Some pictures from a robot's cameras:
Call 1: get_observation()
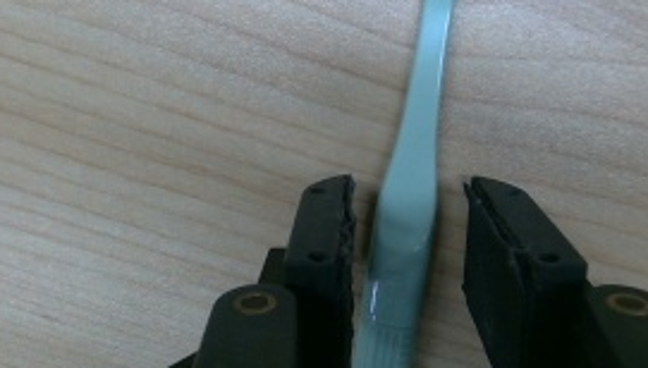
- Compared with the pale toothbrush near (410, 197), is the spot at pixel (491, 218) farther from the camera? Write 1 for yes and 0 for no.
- 0
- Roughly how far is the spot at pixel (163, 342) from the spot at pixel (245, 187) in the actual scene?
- Estimated: 4.2 centimetres.
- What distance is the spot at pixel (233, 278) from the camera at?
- Maybe 11.7 centimetres.
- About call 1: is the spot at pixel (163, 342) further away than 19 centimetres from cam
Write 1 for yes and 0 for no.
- 0
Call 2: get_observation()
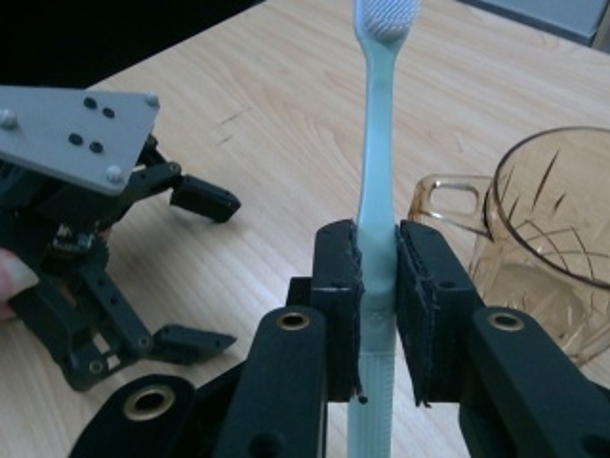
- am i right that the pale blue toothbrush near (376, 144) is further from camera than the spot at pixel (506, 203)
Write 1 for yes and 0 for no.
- 0
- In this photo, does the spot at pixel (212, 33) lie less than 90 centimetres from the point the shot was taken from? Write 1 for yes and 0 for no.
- 1
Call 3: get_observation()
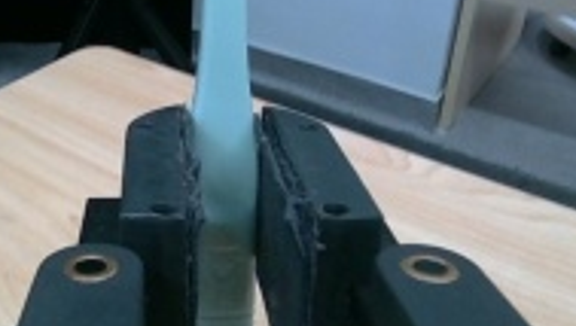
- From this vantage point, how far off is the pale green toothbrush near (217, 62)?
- Approximately 9.6 centimetres.
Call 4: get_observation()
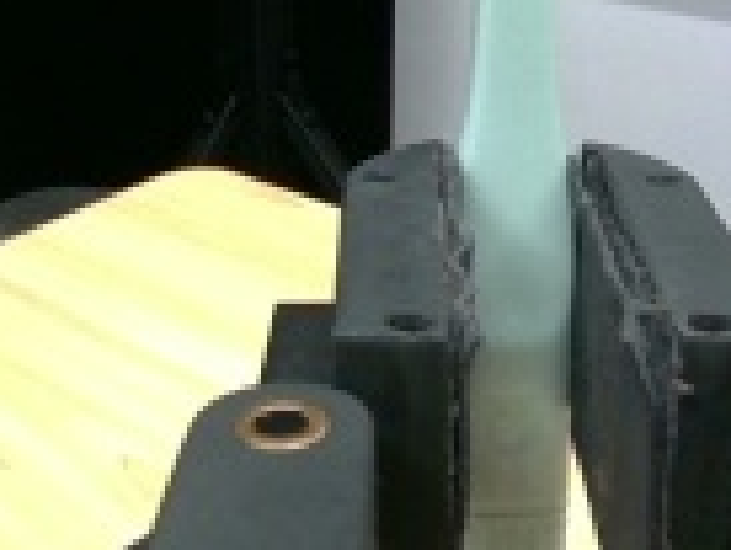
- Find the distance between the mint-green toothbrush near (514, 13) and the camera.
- It's roughly 9.6 centimetres from the lens.
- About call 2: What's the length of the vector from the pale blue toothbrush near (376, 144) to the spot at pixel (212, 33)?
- Around 42.6 centimetres, point to point.
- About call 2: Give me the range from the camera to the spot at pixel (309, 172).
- About 30.8 centimetres.
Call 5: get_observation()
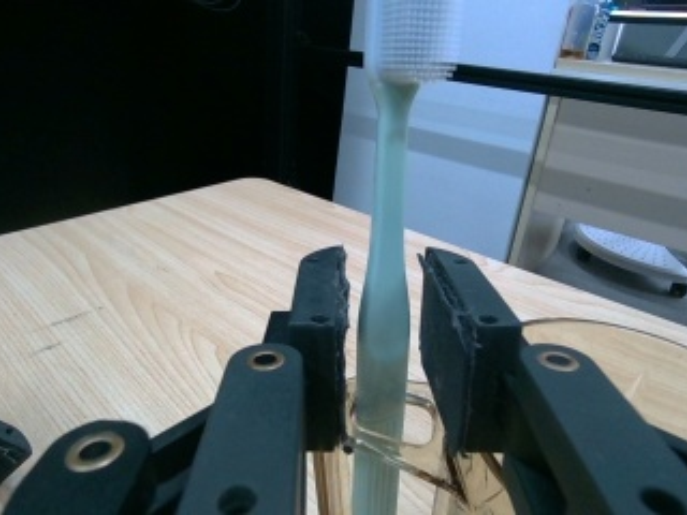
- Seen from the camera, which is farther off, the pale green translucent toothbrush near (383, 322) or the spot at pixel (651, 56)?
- Farther: the spot at pixel (651, 56)
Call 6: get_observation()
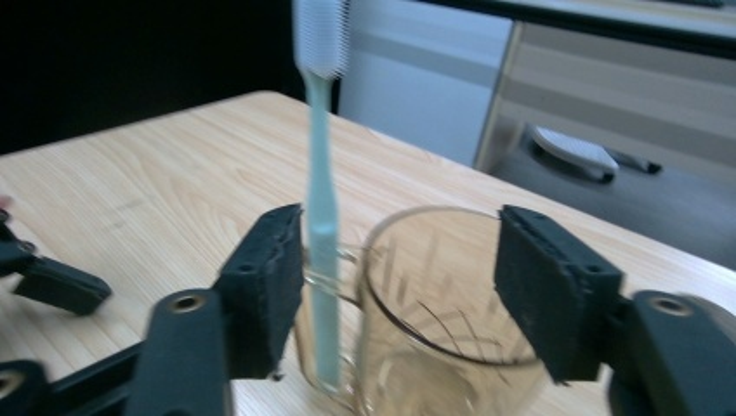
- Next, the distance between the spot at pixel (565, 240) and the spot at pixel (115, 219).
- Just about 31.9 centimetres.
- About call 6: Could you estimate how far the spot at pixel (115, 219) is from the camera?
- Maybe 29.2 centimetres.
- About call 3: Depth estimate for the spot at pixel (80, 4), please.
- That's 158.2 centimetres.
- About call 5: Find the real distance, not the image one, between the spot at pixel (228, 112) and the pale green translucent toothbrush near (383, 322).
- About 154.0 centimetres apart.
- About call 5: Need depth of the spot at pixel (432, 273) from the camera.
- 9.5 centimetres or so.
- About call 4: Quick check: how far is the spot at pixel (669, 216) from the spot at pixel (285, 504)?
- Around 4.2 centimetres.
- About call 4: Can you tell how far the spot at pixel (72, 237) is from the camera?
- Its depth is about 52.2 centimetres.
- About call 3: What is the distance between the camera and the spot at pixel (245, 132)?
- About 9.9 centimetres.
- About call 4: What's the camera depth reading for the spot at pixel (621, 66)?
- Depth: 157.2 centimetres.
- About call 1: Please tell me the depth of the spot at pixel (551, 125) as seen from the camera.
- It's 10.3 centimetres away.
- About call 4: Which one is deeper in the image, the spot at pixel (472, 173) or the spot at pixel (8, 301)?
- The spot at pixel (8, 301) is deeper.
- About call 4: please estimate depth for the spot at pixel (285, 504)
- About 6.5 centimetres from the camera.
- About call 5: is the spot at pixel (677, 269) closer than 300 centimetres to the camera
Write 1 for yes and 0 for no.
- 1
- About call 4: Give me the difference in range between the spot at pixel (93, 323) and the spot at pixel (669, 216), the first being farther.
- My estimate is 36.4 centimetres.
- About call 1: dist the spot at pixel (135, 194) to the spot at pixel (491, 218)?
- ~7.6 centimetres
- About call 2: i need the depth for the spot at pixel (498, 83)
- Around 34.6 centimetres.
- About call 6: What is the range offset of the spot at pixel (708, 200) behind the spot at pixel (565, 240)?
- By about 166.5 centimetres.
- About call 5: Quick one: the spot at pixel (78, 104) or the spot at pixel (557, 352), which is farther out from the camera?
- The more distant is the spot at pixel (78, 104).
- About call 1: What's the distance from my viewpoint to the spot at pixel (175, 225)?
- It's roughly 11.7 centimetres from the lens.
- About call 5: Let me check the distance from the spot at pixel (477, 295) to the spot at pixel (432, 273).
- Just about 1.4 centimetres.
